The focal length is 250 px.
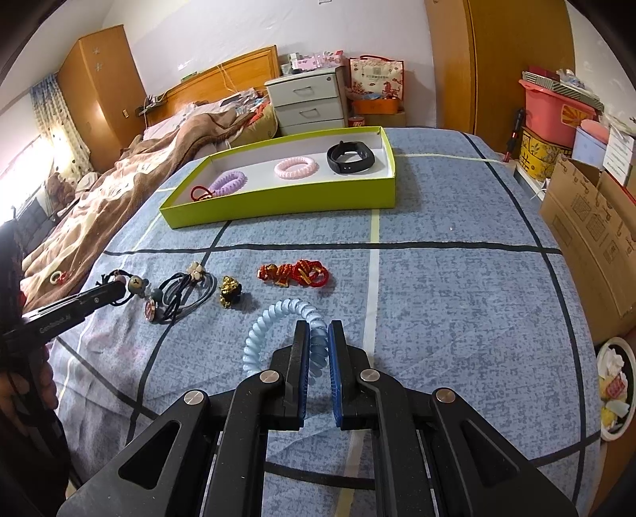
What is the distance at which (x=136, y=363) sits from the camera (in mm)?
149

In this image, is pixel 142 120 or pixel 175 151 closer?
pixel 175 151

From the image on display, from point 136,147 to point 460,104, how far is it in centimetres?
218.3

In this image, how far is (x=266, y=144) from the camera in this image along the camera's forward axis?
12.78 inches

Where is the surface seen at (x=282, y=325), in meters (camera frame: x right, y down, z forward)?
(-0.022, 0.036, 0.151)

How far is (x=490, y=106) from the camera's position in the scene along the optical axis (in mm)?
615

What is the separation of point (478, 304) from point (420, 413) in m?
0.105

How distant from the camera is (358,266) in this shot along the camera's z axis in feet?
0.578

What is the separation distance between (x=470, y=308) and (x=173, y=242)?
0.979 ft

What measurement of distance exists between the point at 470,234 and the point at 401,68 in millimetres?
1517

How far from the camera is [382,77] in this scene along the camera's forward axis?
1.127 m

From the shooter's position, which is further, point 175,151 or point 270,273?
point 175,151

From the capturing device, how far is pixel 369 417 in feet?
0.209

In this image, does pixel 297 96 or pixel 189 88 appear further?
pixel 189 88

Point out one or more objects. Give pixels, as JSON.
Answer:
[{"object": "blue coil tie", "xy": [278, 322]}]

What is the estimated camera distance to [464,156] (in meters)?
0.257

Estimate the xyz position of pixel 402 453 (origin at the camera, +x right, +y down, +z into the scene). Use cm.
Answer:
(2.1, 4.5, 4.4)

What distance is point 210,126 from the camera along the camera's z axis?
2.923 feet
